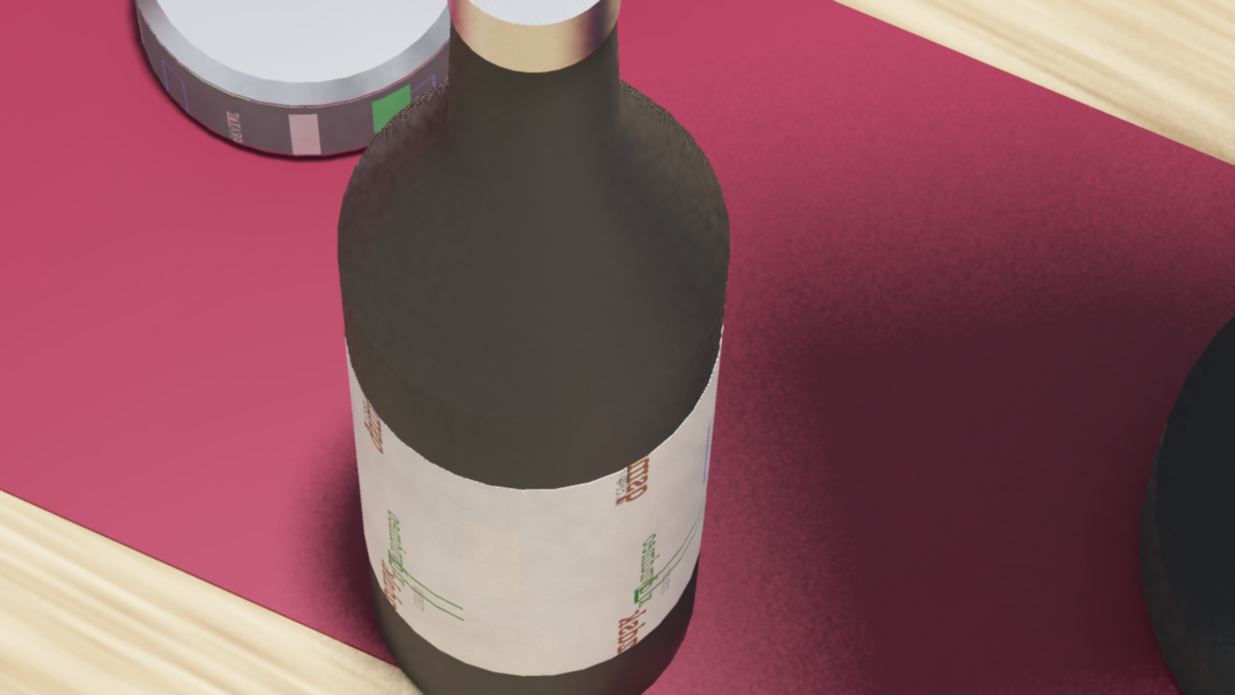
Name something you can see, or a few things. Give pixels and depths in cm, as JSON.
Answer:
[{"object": "bottle", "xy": [533, 361], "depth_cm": 79.1}]

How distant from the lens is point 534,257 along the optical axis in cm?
77.3

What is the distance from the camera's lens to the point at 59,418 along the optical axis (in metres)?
1.001

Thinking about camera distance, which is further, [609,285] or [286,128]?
[286,128]

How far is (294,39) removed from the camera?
100.3 cm

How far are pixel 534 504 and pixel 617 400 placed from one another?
1.83 inches

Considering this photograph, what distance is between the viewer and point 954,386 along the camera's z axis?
1008 millimetres

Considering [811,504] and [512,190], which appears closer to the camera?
[512,190]

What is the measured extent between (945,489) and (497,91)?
11.59 inches

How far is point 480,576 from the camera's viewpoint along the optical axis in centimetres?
88.2

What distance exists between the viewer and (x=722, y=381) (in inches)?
39.67

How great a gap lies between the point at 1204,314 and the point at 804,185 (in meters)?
0.101

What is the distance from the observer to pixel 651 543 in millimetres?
887

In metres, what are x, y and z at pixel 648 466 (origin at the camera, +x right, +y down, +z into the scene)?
(0.006, 0.024, 0.843)

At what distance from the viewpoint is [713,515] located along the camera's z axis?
99.4 centimetres

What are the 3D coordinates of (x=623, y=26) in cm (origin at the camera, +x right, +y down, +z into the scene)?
(0.1, -7.9, 104.6)

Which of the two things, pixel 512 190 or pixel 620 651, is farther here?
pixel 620 651
